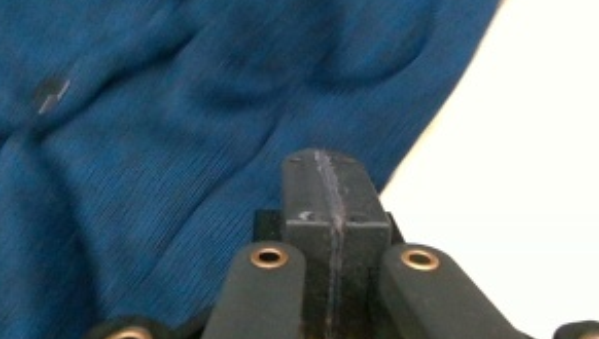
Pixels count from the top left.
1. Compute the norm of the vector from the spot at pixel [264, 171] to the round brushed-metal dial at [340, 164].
not in the image
2. Give the depth of the blue cloth at [147, 111] relative to the camera.
6.3 in
